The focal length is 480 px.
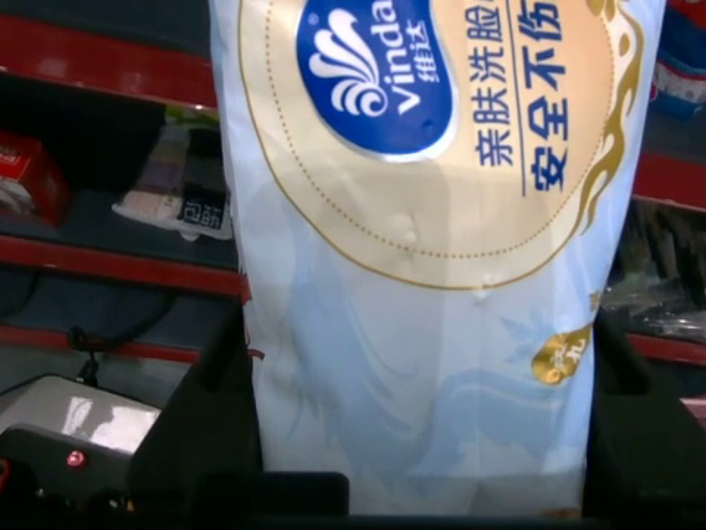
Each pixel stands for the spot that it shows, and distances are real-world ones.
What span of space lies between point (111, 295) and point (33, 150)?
49.0cm

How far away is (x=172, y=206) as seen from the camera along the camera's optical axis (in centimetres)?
70.9

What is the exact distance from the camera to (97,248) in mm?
711

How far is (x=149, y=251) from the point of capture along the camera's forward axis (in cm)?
71.8

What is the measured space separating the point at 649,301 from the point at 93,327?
3.500ft

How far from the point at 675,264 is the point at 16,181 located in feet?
3.30

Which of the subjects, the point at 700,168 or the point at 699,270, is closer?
the point at 700,168

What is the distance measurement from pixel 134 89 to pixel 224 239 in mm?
369

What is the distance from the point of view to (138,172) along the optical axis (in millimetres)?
746

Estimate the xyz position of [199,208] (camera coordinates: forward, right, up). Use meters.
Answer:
(0.702, -0.222, 0.081)

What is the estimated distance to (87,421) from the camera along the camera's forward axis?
863mm

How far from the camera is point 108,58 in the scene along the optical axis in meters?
0.35

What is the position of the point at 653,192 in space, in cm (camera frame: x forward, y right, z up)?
(41.3, 26.4, 6.4)

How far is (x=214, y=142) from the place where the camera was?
729mm

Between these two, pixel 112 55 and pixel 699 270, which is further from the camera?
pixel 699 270

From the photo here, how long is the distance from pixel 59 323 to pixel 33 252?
35.0 cm

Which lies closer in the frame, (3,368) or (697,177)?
(697,177)

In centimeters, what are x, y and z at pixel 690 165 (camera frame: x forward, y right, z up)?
(40.0, 28.8, 8.5)

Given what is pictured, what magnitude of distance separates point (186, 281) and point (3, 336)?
0.54 meters

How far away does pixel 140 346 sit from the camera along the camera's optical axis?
1.04m

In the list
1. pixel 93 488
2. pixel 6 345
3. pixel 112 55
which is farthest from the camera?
pixel 6 345

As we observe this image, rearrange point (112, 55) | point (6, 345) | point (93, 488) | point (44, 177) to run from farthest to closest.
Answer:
point (6, 345) > point (93, 488) > point (44, 177) > point (112, 55)

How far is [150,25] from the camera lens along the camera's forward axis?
352 mm
